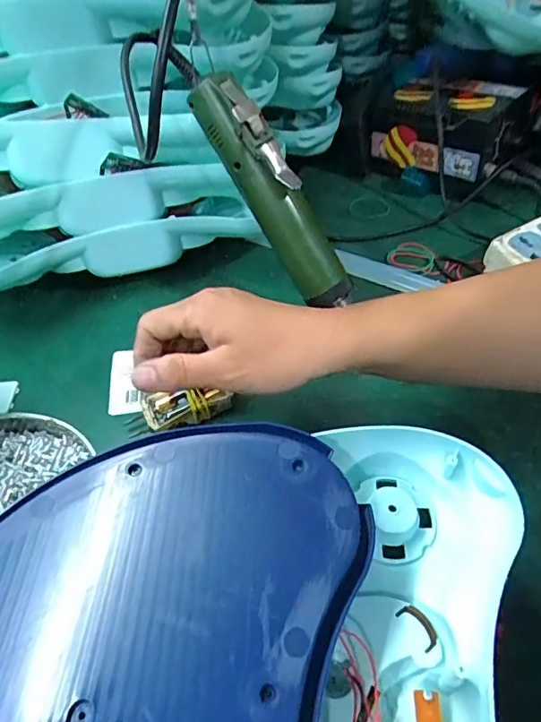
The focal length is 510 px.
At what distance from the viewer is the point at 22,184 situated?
0.420 metres

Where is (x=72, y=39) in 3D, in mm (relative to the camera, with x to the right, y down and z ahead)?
(-153, -249, 395)

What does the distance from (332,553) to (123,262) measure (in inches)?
13.18

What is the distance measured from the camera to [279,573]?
0.817 feet

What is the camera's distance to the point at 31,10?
38.1 centimetres

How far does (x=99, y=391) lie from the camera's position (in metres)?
0.430

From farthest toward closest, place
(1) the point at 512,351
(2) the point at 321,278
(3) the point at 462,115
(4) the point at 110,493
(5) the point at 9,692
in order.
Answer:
(3) the point at 462,115, (2) the point at 321,278, (1) the point at 512,351, (4) the point at 110,493, (5) the point at 9,692

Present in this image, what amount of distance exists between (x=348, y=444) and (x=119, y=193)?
0.289m

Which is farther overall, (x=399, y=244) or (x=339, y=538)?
(x=399, y=244)

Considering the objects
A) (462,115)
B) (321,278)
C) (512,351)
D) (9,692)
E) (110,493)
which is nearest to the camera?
(9,692)

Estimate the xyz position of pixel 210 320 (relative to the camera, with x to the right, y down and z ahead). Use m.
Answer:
(-0.036, -0.024, 0.302)

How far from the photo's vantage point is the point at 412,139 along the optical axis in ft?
1.777

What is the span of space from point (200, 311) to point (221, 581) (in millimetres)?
150

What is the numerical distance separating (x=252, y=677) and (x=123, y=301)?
0.359 metres

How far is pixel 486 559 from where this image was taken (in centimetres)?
27.6

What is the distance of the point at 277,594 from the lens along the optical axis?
0.241 m

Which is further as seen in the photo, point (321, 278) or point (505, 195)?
point (505, 195)

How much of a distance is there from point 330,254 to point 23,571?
292 mm

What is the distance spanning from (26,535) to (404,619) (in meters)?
0.203

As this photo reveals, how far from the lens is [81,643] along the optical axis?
0.751 ft

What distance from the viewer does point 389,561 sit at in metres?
0.293

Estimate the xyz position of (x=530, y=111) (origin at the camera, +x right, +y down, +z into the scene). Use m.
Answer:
(0.258, -0.247, 0.505)
